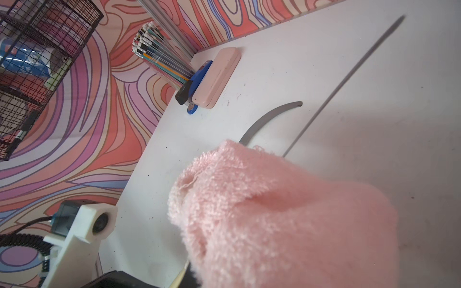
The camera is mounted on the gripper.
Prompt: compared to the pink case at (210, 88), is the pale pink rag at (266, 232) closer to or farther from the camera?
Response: closer

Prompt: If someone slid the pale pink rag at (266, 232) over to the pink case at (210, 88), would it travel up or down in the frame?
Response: up

